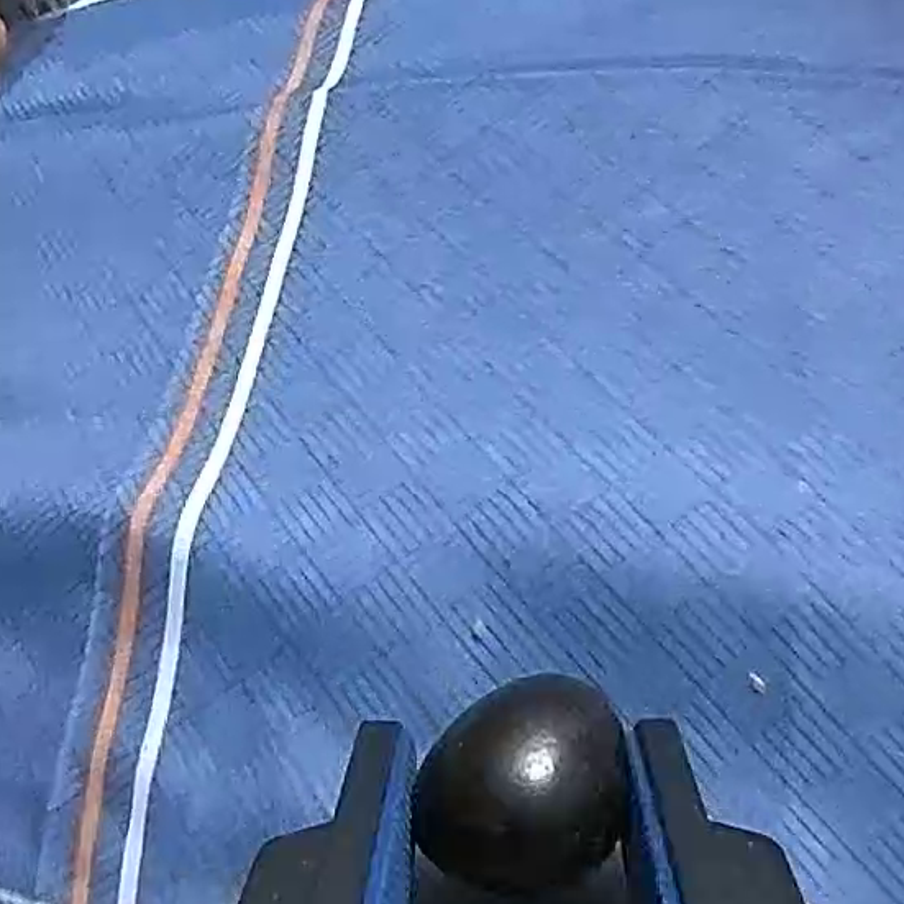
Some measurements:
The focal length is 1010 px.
The dark fruit is roughly 0.9 in across.
The direct distance between the dark fruit @ (x=519, y=785) and the cloth @ (x=839, y=348) works out to 3.5 in.
The image puts the dark fruit at a depth of 4.1 in.
